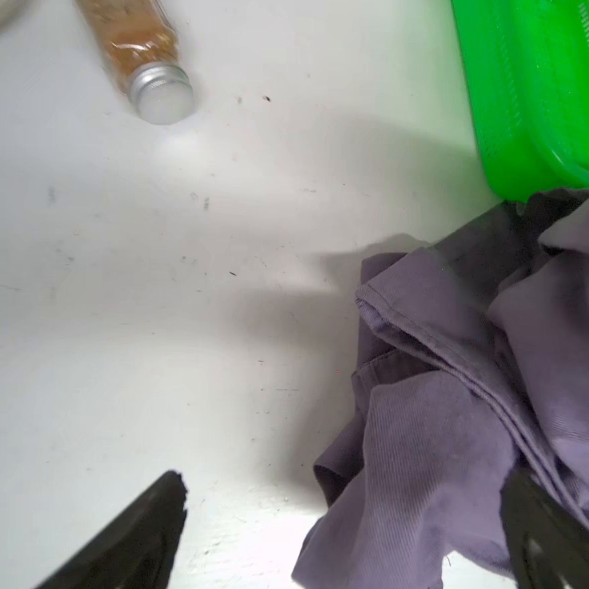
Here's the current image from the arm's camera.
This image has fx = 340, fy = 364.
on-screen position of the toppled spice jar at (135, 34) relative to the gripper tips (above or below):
Above.
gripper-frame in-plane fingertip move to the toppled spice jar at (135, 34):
Left by 0.135 meters and up by 0.131 meters.
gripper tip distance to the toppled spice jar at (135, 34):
0.278 meters.
